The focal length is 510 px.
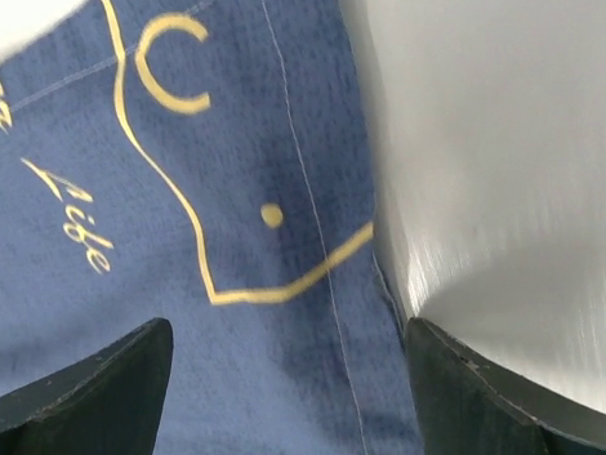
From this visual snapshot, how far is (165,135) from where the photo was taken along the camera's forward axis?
0.551ft

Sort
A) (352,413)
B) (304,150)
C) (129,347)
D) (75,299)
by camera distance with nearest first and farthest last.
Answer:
1. (129,347)
2. (304,150)
3. (352,413)
4. (75,299)

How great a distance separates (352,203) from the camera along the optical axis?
138 mm

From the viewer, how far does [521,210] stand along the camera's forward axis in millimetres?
117

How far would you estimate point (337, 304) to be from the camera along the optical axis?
15.5cm

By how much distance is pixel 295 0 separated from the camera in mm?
126

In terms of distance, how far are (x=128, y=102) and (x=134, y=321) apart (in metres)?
0.099

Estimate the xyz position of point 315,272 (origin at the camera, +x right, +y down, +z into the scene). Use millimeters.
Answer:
(4, 14, 155)

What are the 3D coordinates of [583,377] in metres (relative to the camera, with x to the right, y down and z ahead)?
(0.070, 0.037, 0.123)

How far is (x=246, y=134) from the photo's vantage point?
149 mm

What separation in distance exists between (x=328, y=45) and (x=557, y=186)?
63mm

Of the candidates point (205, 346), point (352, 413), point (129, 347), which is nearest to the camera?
point (129, 347)

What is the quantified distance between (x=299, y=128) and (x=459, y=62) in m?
0.045

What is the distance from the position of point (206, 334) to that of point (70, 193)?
0.085 m

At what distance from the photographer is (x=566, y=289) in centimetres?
11.8

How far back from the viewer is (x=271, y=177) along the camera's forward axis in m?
0.150

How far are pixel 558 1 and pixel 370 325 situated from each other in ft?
0.308

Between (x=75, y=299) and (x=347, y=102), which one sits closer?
(x=347, y=102)

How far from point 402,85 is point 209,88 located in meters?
0.059

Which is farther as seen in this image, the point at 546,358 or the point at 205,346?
the point at 205,346

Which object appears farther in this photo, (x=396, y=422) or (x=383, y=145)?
(x=396, y=422)

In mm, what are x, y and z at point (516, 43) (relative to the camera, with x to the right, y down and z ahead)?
(44, -38, 107)

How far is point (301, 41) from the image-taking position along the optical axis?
13.0 cm
